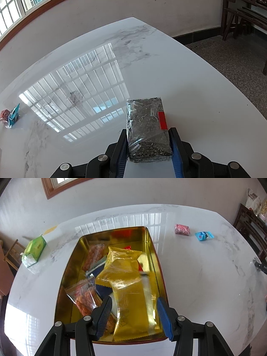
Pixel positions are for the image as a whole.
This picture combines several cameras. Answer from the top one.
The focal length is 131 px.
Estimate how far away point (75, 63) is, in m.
0.265
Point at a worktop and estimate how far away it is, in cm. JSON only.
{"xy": [213, 125], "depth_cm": 12.7}
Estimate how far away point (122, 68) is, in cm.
21.7
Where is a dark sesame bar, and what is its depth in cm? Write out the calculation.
Location: (147, 128)
Opposite edges: (127, 132), (167, 128)
Apparent span = sqrt((167 - 127)^2 + (132 - 128)^2) = 40 px
Actual span: about 3.5 cm
Depth = focal length * actual span / apparent span = 131 * 3.5 / 40 = 11.5 cm
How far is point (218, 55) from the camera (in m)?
1.267
